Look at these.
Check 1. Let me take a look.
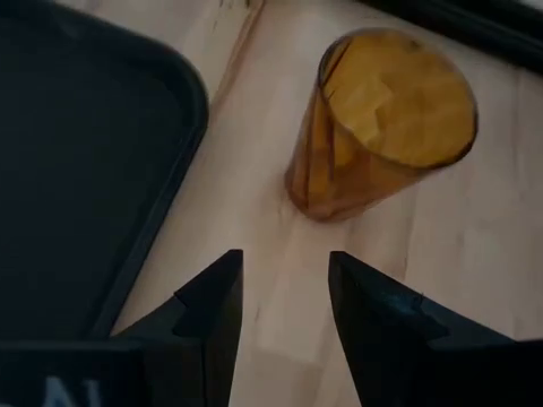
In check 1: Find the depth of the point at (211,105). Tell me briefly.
The scene depth at the point at (211,105) is 29.6 centimeters.
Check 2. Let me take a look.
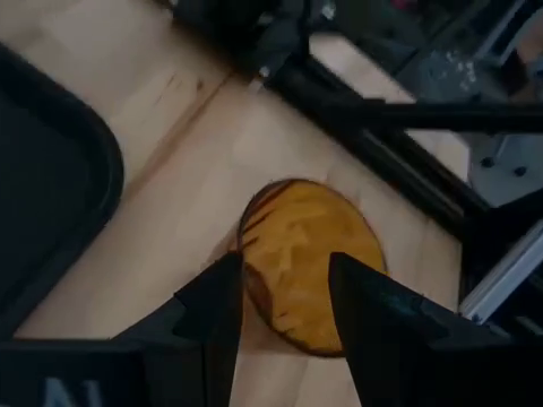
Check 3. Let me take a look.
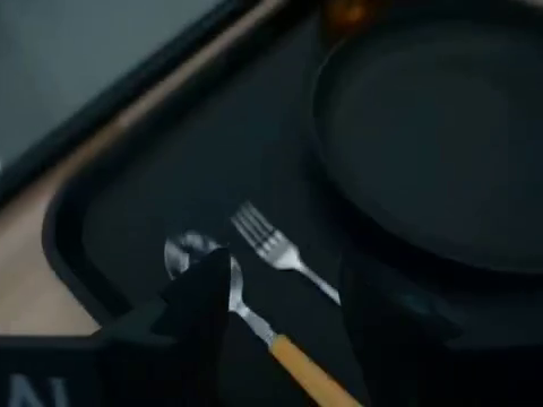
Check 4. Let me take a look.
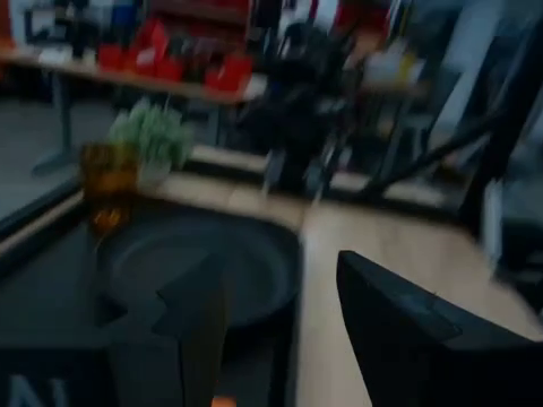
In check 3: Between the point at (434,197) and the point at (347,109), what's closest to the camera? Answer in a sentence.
Of the point at (347,109) and the point at (434,197), the one nearer the lens is the point at (434,197).
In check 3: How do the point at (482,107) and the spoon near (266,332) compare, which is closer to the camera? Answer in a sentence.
The nearer to the camera, of the point at (482,107) and the spoon near (266,332), is the spoon near (266,332).
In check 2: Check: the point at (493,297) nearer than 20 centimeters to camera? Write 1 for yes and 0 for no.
0
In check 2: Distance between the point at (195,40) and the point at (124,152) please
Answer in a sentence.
The segment joining the point at (195,40) and the point at (124,152) has a length of 15.1 centimeters.
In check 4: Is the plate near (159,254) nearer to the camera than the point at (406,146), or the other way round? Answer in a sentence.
Of the two, the point at (406,146) and the plate near (159,254), the one nearest the camera is the plate near (159,254).
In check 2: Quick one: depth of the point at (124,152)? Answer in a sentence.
The estimated depth of the point at (124,152) from the camera is 27.0 centimeters.
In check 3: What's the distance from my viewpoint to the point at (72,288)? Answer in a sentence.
The camera's distance to the point at (72,288) comes out to 23.2 centimeters.
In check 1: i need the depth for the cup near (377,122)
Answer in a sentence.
Measured from the camera, the cup near (377,122) is 24.1 centimeters away.
